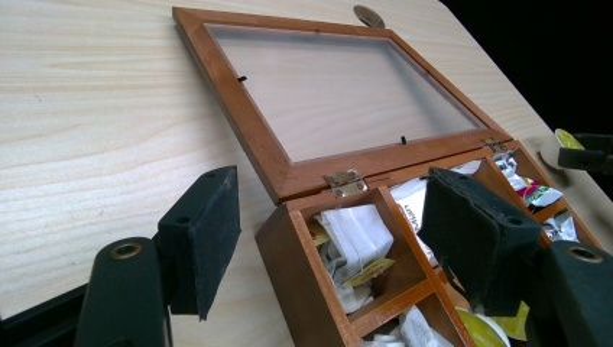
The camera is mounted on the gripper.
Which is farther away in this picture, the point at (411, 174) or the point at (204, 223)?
The more distant is the point at (411, 174).

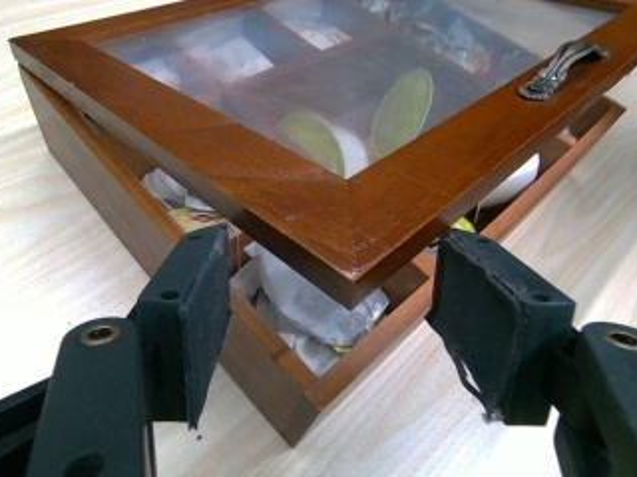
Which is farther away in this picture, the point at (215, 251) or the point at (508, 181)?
The more distant is the point at (508, 181).

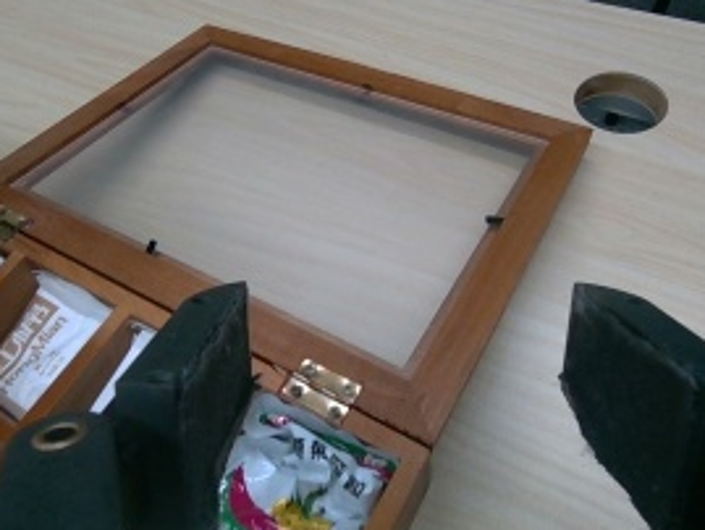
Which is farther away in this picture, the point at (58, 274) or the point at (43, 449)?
The more distant is the point at (58, 274).

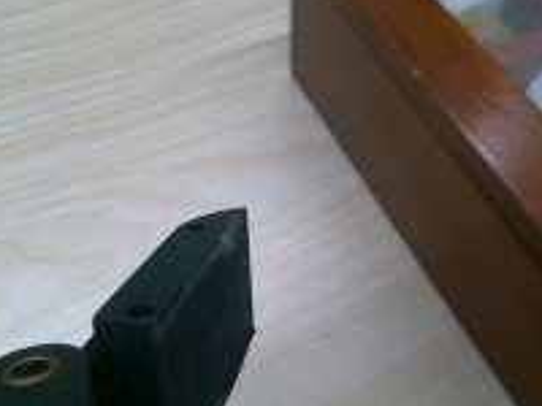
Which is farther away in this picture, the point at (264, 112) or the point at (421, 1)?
The more distant is the point at (264, 112).

